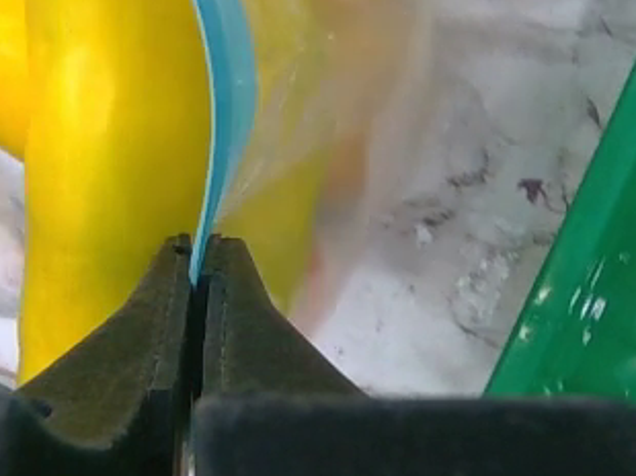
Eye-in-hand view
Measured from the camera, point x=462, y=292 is 326 millimetres away.
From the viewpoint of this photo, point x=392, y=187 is 329 millimetres away.
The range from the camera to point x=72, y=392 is 79 millimetres.
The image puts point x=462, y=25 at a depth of 305 millimetres.
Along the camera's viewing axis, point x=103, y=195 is 141 millimetres out.
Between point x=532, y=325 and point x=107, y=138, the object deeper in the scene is point x=532, y=325.
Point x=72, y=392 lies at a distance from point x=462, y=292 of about 260 millimetres.
